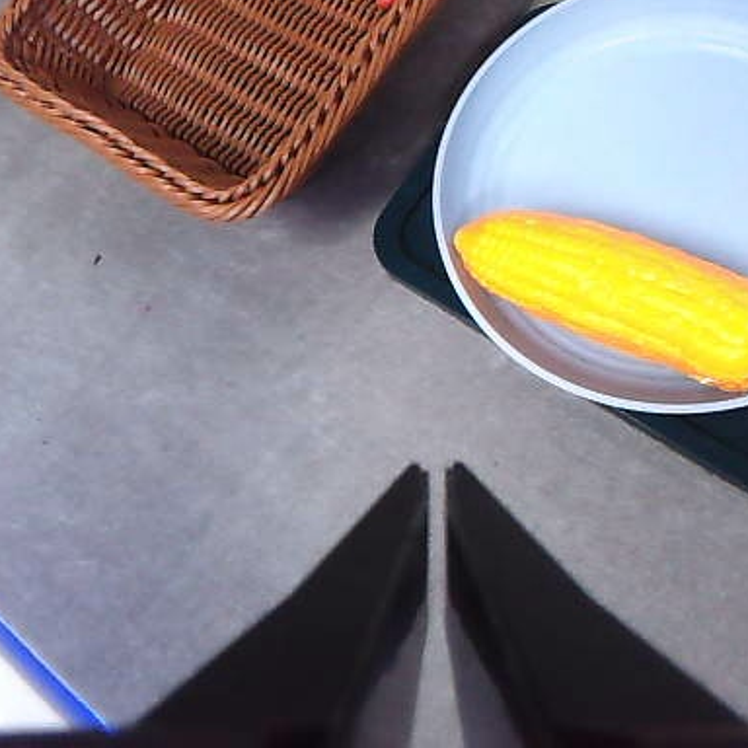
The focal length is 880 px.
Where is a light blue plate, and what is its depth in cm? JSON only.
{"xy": [713, 113], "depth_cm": 39.7}
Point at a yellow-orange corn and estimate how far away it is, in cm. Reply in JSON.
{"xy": [635, 295], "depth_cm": 32.9}
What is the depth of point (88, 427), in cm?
41.0
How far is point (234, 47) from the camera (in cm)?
45.6
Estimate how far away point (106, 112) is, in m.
0.42
